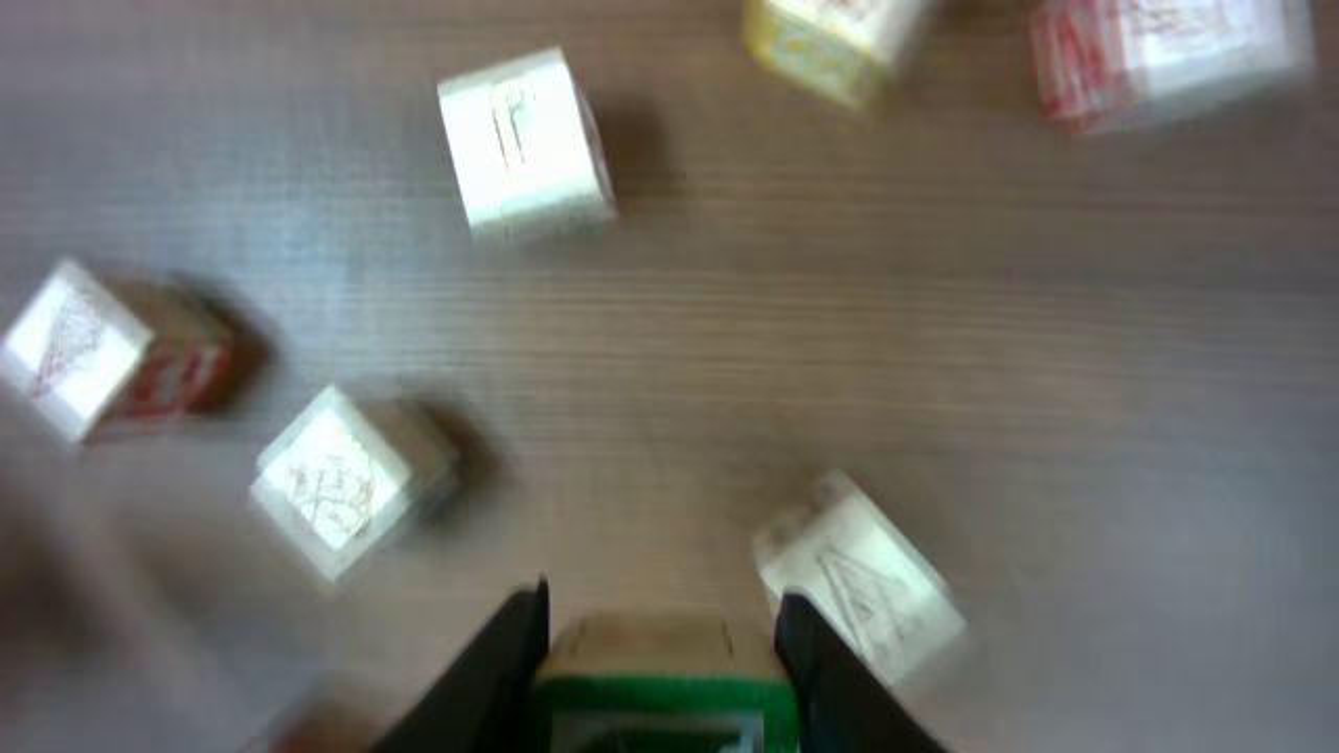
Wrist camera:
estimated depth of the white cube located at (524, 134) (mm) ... 152
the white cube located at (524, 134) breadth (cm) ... 3.3
